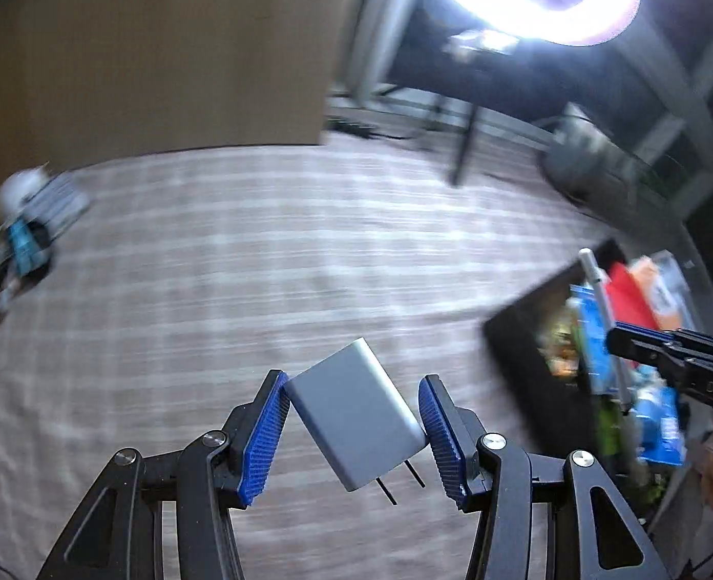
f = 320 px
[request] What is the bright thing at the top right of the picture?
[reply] A glowing ring-shaped light
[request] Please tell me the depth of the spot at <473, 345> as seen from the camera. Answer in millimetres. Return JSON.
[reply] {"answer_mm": 301}
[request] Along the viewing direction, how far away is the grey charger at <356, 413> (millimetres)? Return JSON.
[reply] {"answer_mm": 102}
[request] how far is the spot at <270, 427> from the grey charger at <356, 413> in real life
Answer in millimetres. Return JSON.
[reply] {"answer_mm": 30}
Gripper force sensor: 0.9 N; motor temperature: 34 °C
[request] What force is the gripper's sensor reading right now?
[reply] The gripper force sensor reads 0.9 N.
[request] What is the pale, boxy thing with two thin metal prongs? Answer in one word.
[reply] Charger
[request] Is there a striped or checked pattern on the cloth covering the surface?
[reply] Yes, pale stripes
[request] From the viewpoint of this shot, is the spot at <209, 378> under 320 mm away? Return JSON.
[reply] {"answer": true}
